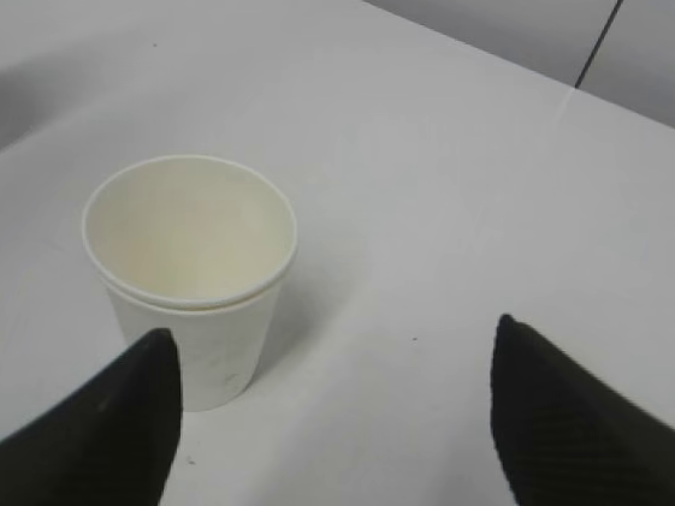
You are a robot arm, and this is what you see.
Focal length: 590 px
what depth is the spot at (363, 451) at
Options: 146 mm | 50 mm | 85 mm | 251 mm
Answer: 251 mm
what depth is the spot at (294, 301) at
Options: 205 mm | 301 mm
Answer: 301 mm
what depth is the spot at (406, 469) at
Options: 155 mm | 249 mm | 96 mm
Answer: 249 mm
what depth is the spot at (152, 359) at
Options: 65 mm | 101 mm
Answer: 101 mm
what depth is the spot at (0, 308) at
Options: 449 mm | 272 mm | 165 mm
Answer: 272 mm
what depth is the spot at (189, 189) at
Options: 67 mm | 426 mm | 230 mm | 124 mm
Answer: 230 mm
